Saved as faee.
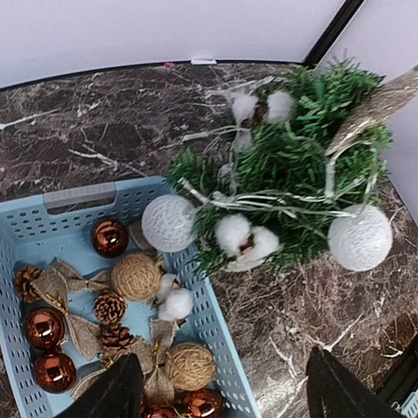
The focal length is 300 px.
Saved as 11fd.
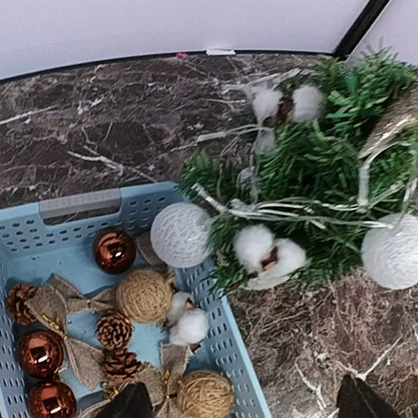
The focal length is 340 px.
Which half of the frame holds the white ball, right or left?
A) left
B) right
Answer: B
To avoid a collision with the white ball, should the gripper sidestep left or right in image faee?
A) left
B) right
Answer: A
